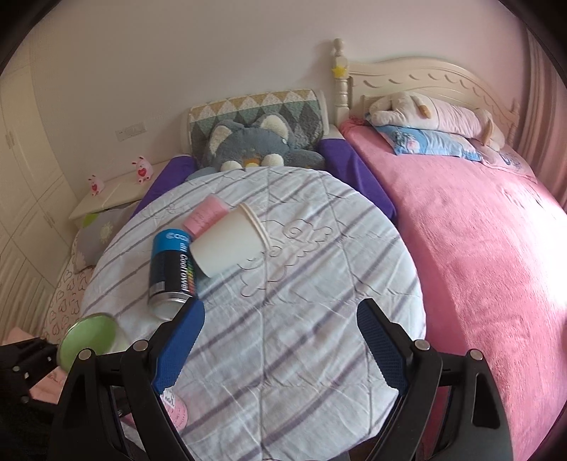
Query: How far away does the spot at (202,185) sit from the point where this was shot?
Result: Approximately 46.2 cm
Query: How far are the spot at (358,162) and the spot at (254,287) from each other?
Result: Approximately 67.0 cm
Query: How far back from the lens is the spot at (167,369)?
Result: Approximately 6.6 cm
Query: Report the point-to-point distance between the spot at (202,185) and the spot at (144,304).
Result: Approximately 29.6 cm
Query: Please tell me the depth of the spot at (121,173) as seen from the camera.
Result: Approximately 125.8 cm
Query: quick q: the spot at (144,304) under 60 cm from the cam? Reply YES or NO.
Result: YES
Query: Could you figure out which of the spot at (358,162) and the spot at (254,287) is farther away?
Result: The spot at (358,162)
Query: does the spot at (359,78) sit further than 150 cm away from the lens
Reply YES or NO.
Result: NO
